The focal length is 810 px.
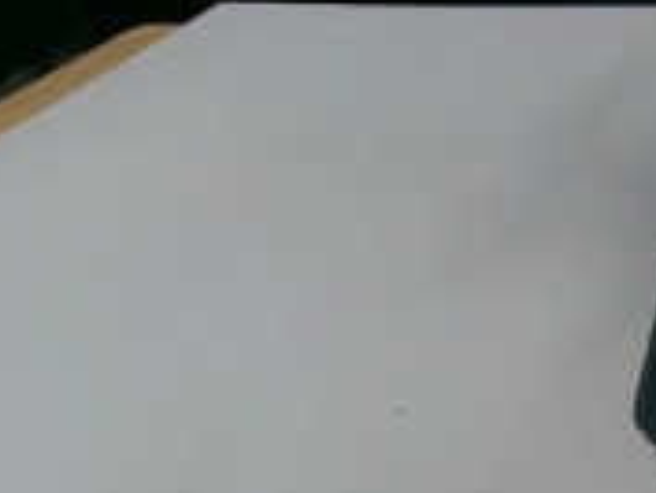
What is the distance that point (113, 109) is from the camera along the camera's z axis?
527 mm

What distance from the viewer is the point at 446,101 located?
474 mm

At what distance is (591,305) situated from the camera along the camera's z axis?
30.5 cm

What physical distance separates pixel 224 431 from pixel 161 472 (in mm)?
25

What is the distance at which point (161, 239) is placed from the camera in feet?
1.235

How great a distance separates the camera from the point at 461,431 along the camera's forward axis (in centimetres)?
25.6

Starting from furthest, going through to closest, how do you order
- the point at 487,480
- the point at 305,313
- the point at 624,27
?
the point at 624,27, the point at 305,313, the point at 487,480

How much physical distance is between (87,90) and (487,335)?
37.5 cm

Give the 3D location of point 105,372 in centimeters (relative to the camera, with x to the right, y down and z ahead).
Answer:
(-8.5, 4.8, 29.6)

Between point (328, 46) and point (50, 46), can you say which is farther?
point (50, 46)

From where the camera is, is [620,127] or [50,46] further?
[50,46]

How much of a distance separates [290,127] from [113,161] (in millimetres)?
104

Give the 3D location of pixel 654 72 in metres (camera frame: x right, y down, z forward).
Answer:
(0.176, -0.094, 0.475)

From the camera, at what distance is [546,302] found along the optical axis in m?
0.309

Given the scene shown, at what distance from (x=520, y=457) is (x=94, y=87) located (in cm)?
42.5

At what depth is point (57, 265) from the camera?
0.366 metres

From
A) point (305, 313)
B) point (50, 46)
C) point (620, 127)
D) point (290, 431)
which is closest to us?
point (290, 431)

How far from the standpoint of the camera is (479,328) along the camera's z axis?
0.300 m

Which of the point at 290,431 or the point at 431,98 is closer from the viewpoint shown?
the point at 290,431

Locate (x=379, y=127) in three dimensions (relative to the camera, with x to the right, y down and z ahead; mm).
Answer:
(27, -64, 456)

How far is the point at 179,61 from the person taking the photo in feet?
1.942

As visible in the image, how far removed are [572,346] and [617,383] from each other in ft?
0.071

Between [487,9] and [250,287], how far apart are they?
0.350 meters
